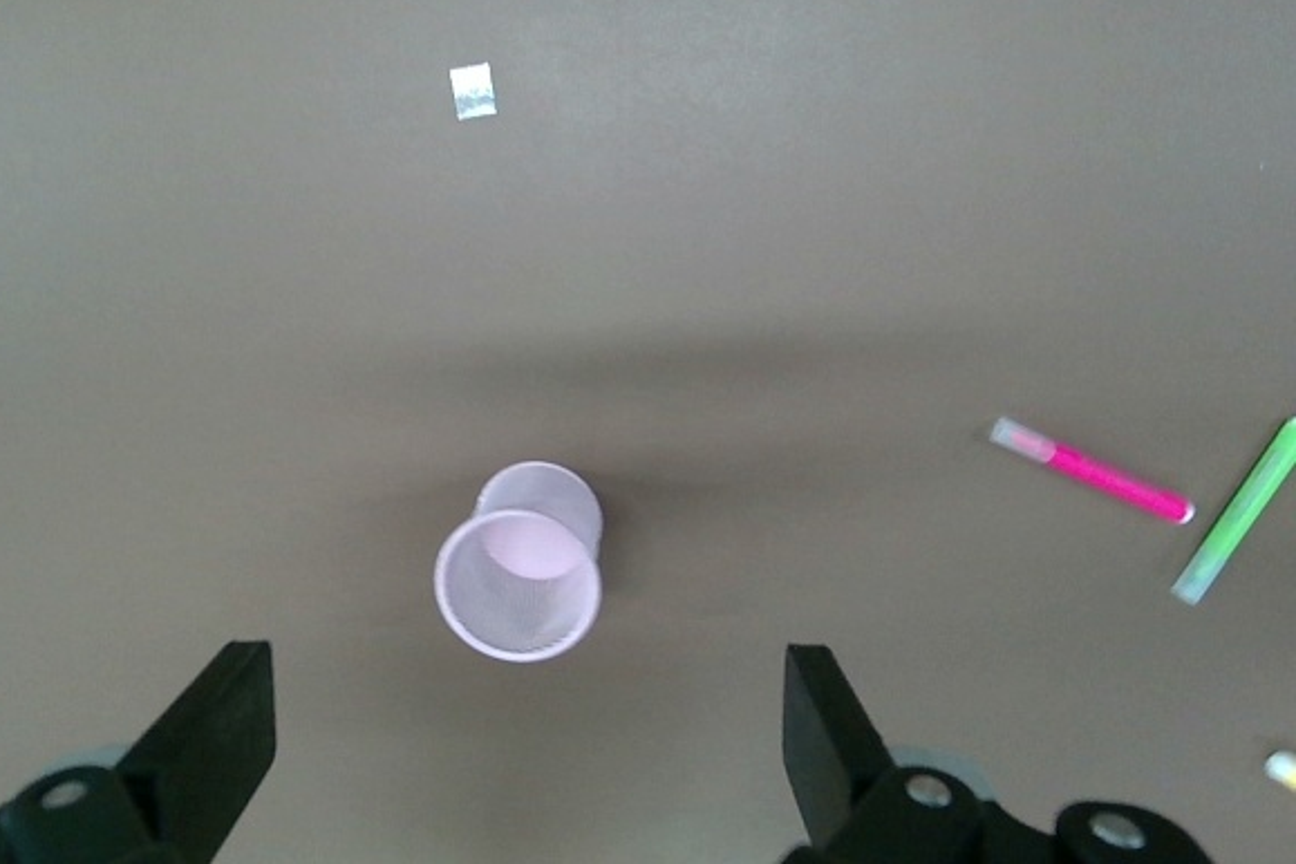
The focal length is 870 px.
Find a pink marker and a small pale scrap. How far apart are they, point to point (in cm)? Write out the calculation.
Pink marker: pixel (1015, 437), depth ≈ 53.6 cm
Small pale scrap: pixel (473, 86), depth ≈ 52.4 cm
Offset across the image ≈ 39.7 cm
Depth offset = 53.6 − 52.4 = 1.2 cm
Distance = √(offset across the image² + depth offset²) = √(39.7² + 1.2²) = 39.7 cm
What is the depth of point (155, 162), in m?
0.546
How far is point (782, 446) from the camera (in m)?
0.551
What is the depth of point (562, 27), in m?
0.514
